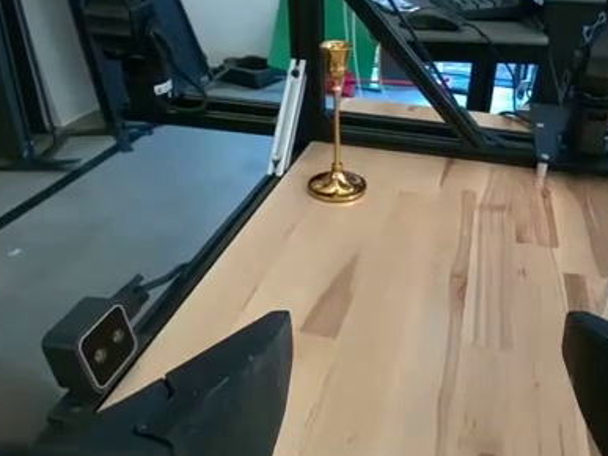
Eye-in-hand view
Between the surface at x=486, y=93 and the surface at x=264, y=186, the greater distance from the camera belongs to the surface at x=486, y=93.
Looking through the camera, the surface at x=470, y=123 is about 63.3 centimeters away.
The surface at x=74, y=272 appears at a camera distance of 194.7 centimeters.
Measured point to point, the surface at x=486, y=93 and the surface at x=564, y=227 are 70.3 centimeters apart.
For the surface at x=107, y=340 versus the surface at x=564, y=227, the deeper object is the surface at x=564, y=227.
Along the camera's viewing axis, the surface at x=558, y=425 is 30.9 centimeters out.
